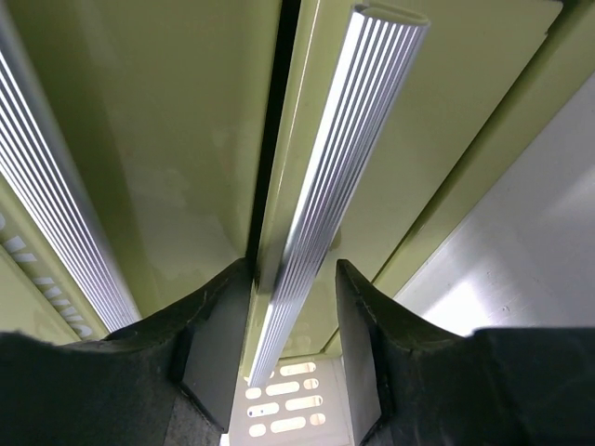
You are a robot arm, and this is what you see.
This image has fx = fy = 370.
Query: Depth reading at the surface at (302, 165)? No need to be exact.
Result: 0.09 m
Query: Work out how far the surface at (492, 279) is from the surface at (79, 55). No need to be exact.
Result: 0.13 m
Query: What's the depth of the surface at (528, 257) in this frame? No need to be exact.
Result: 0.11 m
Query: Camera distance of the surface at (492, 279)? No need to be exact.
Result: 0.13 m
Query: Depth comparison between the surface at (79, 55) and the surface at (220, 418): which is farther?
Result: the surface at (220, 418)
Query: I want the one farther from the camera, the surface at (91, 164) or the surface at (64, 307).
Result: the surface at (64, 307)
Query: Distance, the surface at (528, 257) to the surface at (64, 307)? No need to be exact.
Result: 0.16 m
